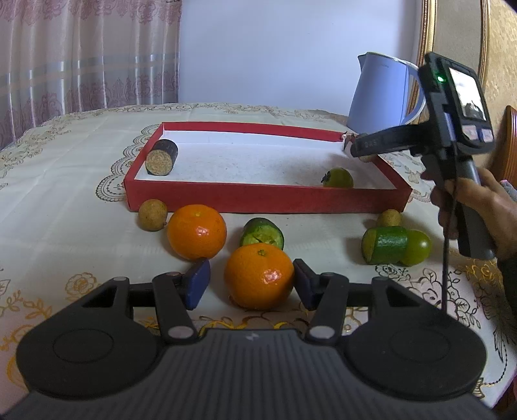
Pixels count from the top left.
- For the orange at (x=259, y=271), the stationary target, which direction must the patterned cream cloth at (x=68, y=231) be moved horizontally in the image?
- right
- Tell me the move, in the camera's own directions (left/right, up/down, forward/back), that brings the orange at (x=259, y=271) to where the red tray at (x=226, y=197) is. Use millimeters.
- 26 mm left, then 42 mm up, then 87 mm forward
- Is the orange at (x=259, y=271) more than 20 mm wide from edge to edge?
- yes
